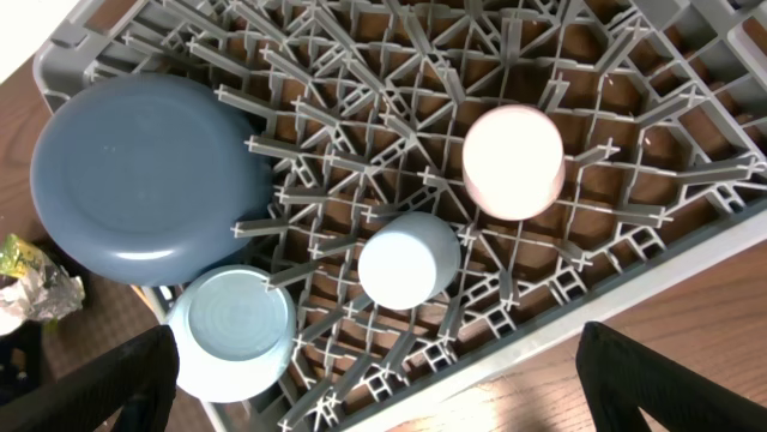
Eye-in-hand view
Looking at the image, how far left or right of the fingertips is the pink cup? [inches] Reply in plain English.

That's 3.1 in right.

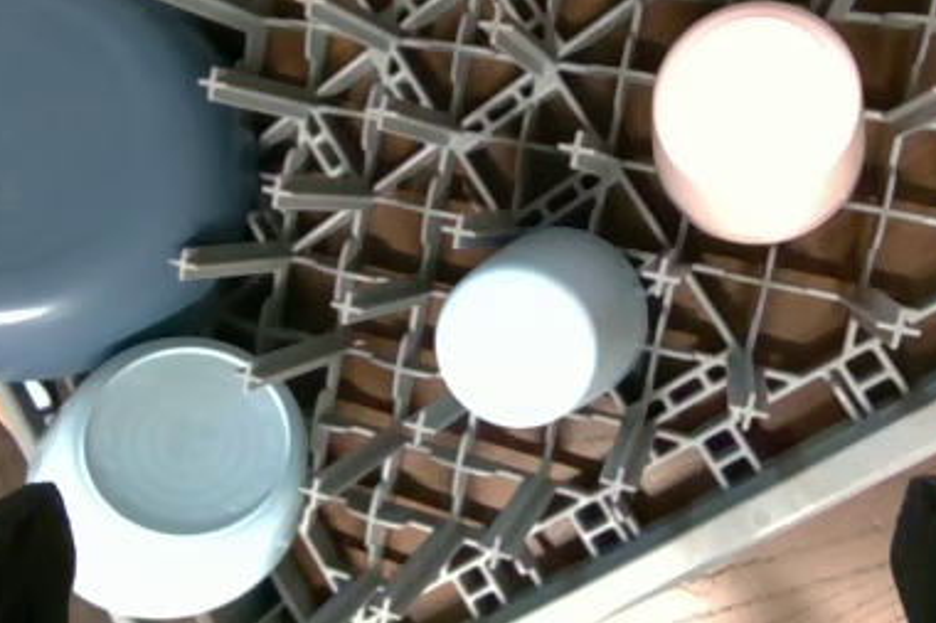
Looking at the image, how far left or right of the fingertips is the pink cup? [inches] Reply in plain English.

That's 3.0 in right.

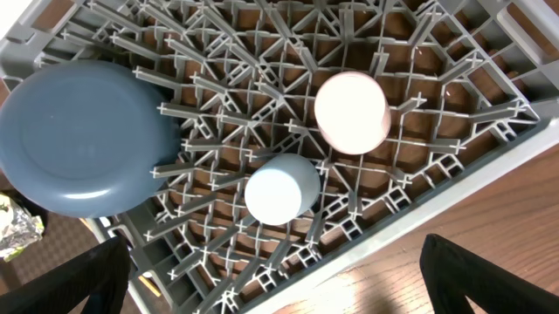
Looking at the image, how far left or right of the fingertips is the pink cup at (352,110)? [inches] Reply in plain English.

That's 2.4 in right.

